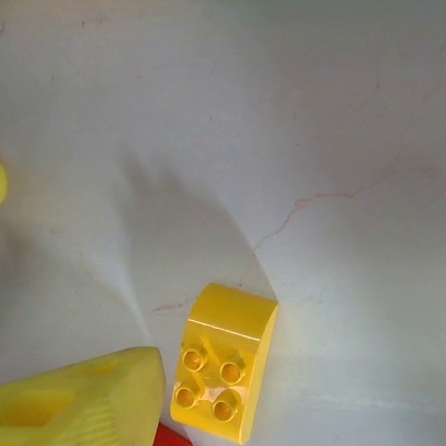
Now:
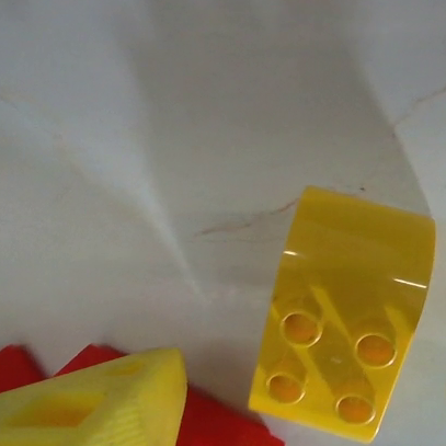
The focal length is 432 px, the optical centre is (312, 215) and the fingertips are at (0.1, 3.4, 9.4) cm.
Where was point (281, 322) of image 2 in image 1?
[182, 356]
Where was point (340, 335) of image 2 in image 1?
[215, 365]
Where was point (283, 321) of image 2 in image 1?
[183, 356]
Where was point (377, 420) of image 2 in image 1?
[238, 420]
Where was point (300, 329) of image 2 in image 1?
[193, 360]
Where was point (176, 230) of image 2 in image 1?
[141, 308]
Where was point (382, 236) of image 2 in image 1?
[243, 311]
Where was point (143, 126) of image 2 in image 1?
[125, 249]
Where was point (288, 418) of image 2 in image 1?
[191, 423]
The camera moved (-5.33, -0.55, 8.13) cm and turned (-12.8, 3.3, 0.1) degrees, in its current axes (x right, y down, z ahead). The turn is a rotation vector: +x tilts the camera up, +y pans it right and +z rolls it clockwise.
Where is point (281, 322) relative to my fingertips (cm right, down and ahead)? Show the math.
Match in image 1: (182, 356)
Lens distortion: small
With the camera's turn undone = (182, 356) rotated by (12.8, -3.3, -0.1) degrees = (161, 257)
Parallax in x = 161 - 281 = -120 px
Pixels from centre = 161 - 312 = -151 px
Depth = (focal length * move right - pixels from centre * move ahead) / parallax = (432 * (-5.33) - (-151) * 8.13) / (-120) = (-2302.56 - (-1227.63)) / (-120) = -1074.93 / (-120) = 9.0 cm
Right of the camera = (x - centre x) * depth / focal length = (281 - 312) * 9.0 / 432 = -0.6 cm
Down from the camera = (y - centre y) * depth / focal length = (322 - 215) * 9.0 / 432 = 2.2 cm
From the fingertips = (right, down, depth) - fingertips = (-0.6, 2.2, 9.0) - (0.1, 3.4, 9.4) = (-0.7, -1.2, -0.4) cm
Between the fingers? maybe
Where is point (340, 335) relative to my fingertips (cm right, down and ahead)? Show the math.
Match in image 1: (215, 365)
Lens distortion: small
With the camera's turn undone = (215, 365) rotated by (12.8, -3.3, -0.1) degrees = (194, 265)
Parallax in x = 194 - 340 = -146 px
Pixels from centre = 194 - 312 = -118 px
Depth = (focal length * move right - pixels from centre * move ahead) / parallax = (432 * (-5.33) - (-118) * 8.13) / (-146) = (-2302.56 - (-959.34)) / (-146) = -1343.22 / (-146) = 9.2 cm
Right of the camera = (x - centre x) * depth / focal length = (340 - 312) * 9.2 / 432 = 0.6 cm
Down from the camera = (y - centre y) * depth / focal length = (335 - 215) * 9.2 / 432 = 2.6 cm
From the fingertips = (right, down, depth) - fingertips = (0.6, 2.6, 9.2) - (0.1, 3.4, 9.4) = (0.5, -0.8, -0.2) cm
Between the fingers? yes
